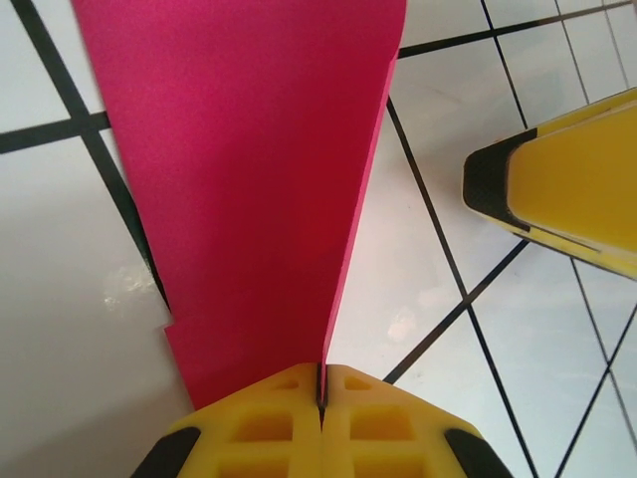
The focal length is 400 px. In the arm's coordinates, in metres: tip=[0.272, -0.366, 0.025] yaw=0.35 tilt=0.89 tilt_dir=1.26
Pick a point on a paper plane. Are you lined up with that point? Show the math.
Paper plane: pixel (249, 169)
Where the gripper would land, going straight down: (286, 377)
Gap right in the image: about -0.016 m
Gap up in the image: about 0.054 m
Image right, in the arm's axes = (cos(yaw), sin(yaw)) = (cos(0.35), sin(0.35)) = (0.939, 0.343)
Image up, in the arm's axes = (-sin(yaw), cos(yaw)) = (-0.343, 0.939)
Move = gap right * image right + gap up * image up = -0.016 * (0.939, 0.343) + 0.054 * (-0.343, 0.939) = (-0.034, 0.045) m
Goal = tip + move = (0.272, -0.366) + (-0.034, 0.045) = (0.238, -0.321) m
Length of the move = sqrt((-0.034)^2 + 0.045^2) = 0.056 m
Lined up (within 0.02 m)? 0.056 >= 0.02, so no
